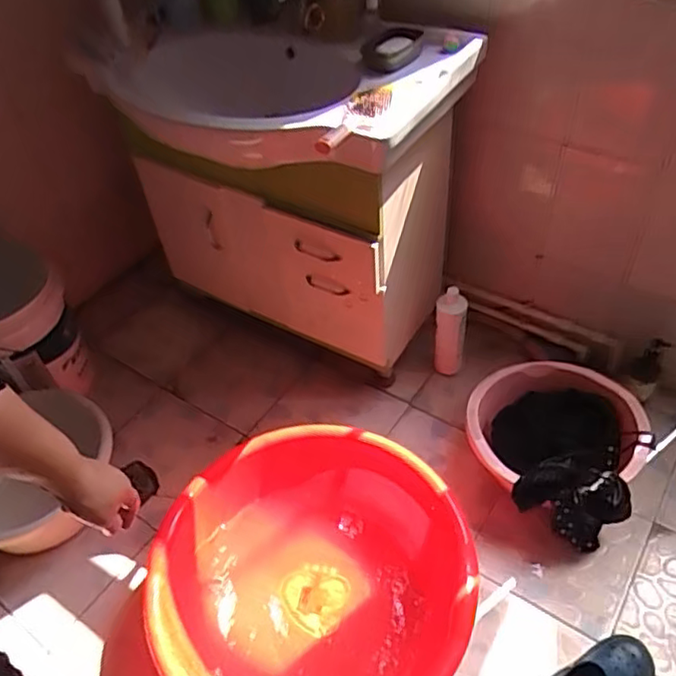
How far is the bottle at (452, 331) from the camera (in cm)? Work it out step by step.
Edges: (452, 285), (449, 376)
Physical size: about 23.1 cm
Apparent size = sqrt((452 - 449)^2 + (376 - 285)^2) = 91 px
Focal length: about 610 px
Depth = focal length * physical size / apparent size = 610 * 23.1 / 91 = 154.8 cm
